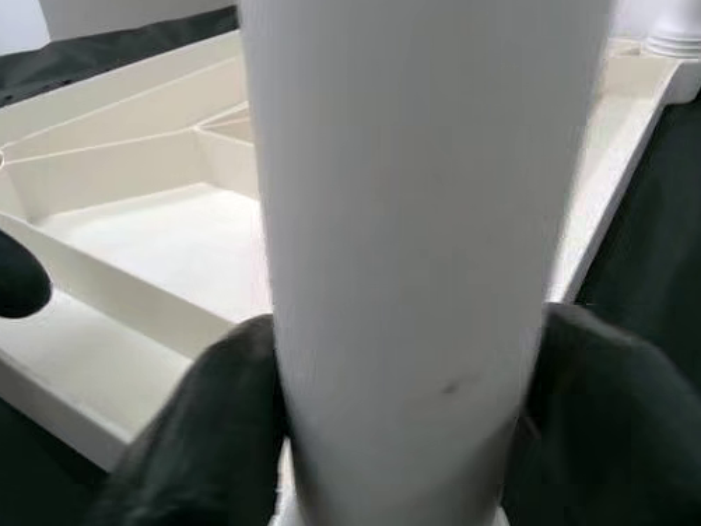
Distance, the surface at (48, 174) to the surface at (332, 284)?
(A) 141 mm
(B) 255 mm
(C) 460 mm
B

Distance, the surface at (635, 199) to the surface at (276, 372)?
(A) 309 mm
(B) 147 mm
A

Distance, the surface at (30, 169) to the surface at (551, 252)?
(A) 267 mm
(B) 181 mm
A

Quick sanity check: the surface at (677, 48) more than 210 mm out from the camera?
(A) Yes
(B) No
A

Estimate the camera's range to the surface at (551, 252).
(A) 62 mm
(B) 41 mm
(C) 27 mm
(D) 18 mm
A

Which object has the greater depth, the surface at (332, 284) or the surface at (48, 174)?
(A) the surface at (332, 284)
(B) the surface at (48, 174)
B

